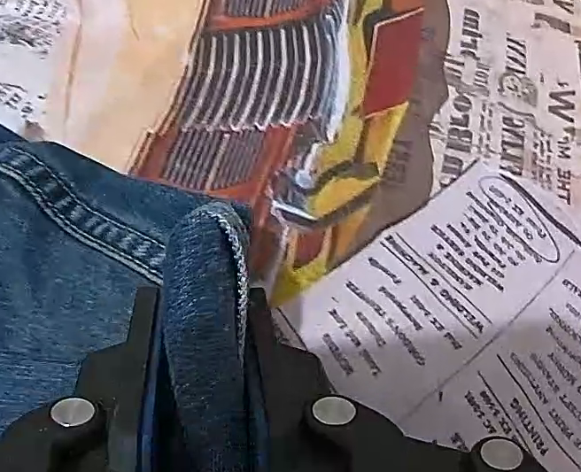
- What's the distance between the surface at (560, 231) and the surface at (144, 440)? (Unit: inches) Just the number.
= 5.5
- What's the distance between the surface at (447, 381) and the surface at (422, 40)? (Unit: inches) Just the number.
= 5.4
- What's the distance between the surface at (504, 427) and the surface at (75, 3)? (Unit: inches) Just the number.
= 9.1
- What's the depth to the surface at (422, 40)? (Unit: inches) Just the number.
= 8.2
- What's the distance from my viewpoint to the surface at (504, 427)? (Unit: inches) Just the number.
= 4.9
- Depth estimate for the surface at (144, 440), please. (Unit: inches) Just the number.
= 2.9
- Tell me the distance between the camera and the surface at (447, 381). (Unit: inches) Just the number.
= 5.2
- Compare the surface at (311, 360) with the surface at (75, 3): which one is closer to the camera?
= surface at (311, 360)
